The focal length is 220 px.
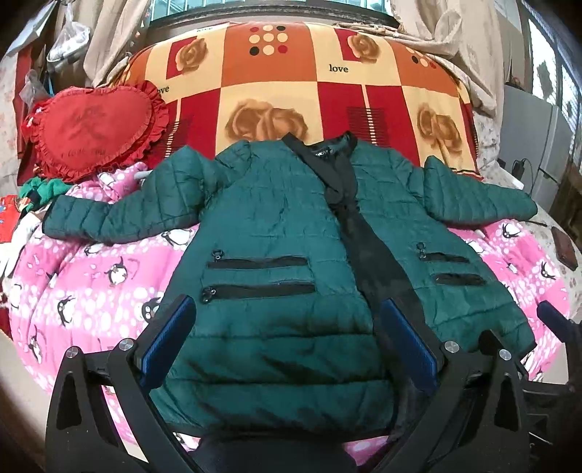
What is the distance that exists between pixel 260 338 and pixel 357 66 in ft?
2.23

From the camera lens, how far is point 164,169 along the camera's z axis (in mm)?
351

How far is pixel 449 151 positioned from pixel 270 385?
0.71 m

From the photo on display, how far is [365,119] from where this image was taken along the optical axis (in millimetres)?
500

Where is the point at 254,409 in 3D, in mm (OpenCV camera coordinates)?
(-22, 112, 116)

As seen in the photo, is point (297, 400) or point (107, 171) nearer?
point (297, 400)

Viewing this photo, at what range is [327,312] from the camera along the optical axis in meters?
0.18

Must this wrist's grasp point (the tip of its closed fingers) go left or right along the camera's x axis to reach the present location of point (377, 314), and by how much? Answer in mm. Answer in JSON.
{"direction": "right", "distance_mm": 76}

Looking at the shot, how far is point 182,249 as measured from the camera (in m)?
0.30

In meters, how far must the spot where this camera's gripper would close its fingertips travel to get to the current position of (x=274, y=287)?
0.08

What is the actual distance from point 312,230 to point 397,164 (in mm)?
323

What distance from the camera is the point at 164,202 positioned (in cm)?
32.4

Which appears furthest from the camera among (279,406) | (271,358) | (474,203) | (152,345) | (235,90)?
(235,90)

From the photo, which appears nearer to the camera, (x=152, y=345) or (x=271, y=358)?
(x=152, y=345)

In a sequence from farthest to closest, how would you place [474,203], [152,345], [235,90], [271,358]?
[235,90]
[474,203]
[271,358]
[152,345]

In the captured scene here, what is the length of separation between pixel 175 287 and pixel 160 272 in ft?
0.22

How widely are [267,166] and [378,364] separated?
1.302ft

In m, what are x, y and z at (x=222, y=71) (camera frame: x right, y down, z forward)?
(-0.181, -0.461, 0.468)

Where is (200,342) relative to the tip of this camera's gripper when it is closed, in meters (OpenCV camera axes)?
(-0.070, 0.047, 0.026)

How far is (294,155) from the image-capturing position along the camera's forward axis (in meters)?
0.46

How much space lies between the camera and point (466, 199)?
0.39m

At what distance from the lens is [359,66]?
1.546 feet

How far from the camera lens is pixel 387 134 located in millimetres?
504

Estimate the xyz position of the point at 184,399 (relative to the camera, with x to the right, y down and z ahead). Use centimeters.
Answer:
(-7.4, 11.4, 11.7)

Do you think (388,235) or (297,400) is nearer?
(297,400)

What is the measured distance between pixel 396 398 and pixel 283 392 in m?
0.08

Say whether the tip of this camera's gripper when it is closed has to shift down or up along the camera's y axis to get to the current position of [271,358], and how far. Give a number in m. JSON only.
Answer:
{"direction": "down", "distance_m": 0.052}
